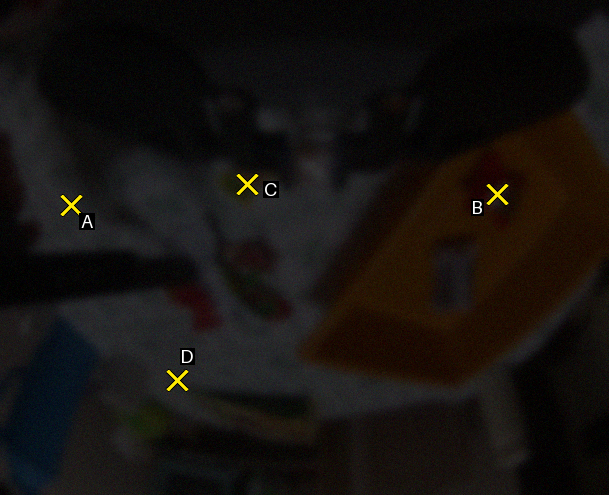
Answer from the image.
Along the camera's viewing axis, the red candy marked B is 16.4 centimetres out.
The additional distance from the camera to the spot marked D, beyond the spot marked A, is 22.8 centimetres.
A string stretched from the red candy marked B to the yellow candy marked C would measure 17.7 centimetres.
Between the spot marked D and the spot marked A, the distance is 36.1 centimetres.
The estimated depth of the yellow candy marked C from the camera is 19.4 centimetres.
